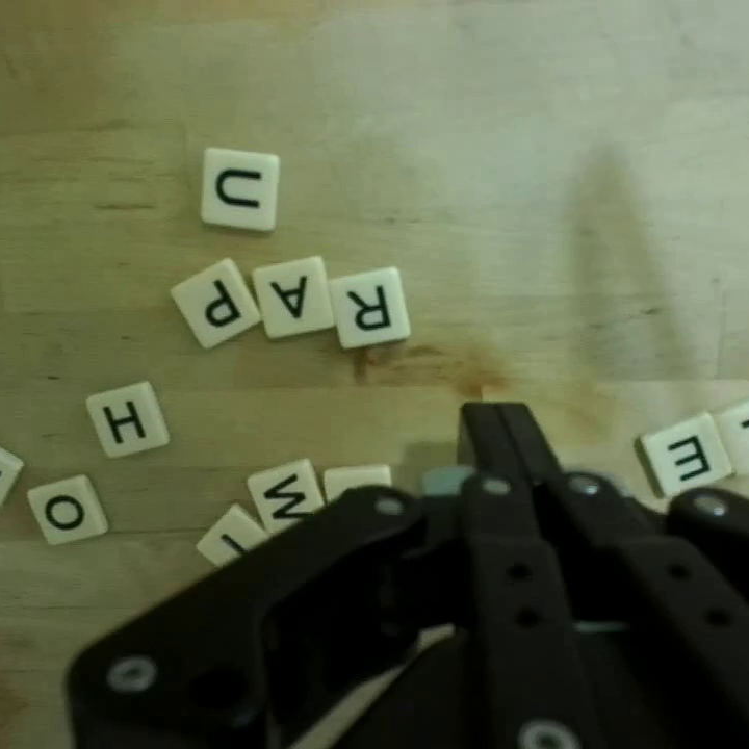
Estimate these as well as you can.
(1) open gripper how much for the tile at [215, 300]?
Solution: 1.9 cm.
